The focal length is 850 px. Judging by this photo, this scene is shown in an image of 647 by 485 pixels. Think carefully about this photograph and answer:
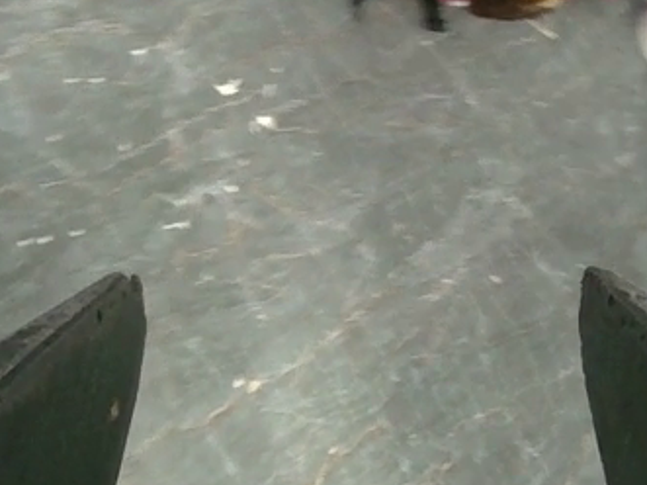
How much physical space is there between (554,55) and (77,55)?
320mm

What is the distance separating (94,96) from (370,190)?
14.8 cm

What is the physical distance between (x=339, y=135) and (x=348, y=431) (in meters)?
0.150

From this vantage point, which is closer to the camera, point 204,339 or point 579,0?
point 204,339

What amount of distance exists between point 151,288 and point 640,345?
287 millimetres

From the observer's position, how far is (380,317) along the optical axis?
430mm

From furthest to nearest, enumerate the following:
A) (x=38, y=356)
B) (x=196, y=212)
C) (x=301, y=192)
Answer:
1. (x=301, y=192)
2. (x=196, y=212)
3. (x=38, y=356)

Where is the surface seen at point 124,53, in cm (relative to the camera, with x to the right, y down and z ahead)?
(-9.2, -8.8, 39.1)

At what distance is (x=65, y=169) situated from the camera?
14.34 inches

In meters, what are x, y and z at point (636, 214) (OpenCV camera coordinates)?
(0.211, -0.019, 0.559)

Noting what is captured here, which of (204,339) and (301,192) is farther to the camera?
(301,192)

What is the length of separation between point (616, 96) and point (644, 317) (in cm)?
50.5

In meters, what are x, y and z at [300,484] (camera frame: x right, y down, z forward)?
(-0.010, 0.107, 0.388)

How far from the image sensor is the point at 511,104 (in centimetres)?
51.9

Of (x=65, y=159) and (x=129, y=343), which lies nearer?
(x=129, y=343)

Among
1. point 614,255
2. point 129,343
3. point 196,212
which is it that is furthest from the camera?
point 614,255

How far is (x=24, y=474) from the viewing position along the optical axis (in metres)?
0.099

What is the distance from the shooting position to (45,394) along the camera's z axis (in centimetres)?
10.4

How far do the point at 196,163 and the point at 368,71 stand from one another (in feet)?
0.401

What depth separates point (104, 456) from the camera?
129 millimetres

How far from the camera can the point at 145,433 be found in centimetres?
35.8

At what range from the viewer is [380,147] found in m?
0.456

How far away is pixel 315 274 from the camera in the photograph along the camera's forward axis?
0.417 meters
